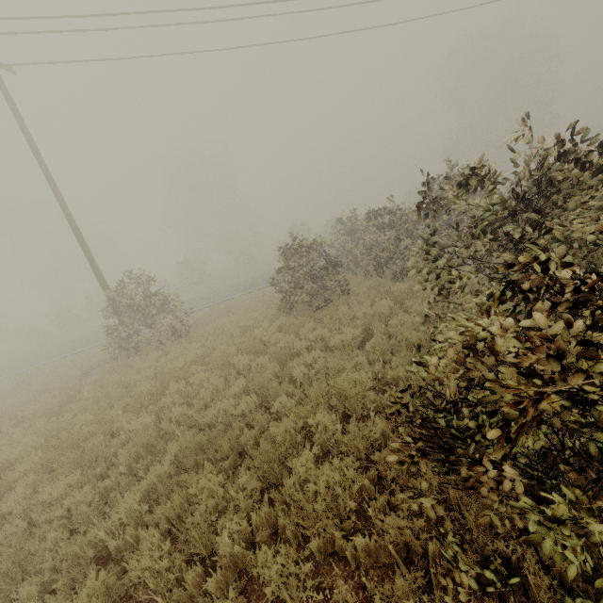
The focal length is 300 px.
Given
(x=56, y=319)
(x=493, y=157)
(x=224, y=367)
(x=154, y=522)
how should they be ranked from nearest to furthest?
(x=154, y=522), (x=224, y=367), (x=56, y=319), (x=493, y=157)

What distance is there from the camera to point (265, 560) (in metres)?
3.31

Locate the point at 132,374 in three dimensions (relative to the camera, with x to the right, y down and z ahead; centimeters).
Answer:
(-576, 249, 1027)

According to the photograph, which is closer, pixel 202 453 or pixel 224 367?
pixel 202 453

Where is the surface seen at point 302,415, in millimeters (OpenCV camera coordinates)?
(25, 2048, 5438)

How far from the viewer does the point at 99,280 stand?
1227cm

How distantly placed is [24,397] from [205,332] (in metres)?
6.97

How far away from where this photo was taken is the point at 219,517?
4.31 m

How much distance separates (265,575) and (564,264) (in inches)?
159

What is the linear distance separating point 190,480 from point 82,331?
93.8ft

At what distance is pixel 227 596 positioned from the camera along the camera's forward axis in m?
3.34

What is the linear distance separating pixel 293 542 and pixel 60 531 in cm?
388

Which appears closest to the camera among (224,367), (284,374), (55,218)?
(284,374)

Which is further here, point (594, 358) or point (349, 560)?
point (349, 560)

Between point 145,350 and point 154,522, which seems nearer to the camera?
point 154,522

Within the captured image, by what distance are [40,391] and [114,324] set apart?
3718mm

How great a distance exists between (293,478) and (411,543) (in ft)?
5.14
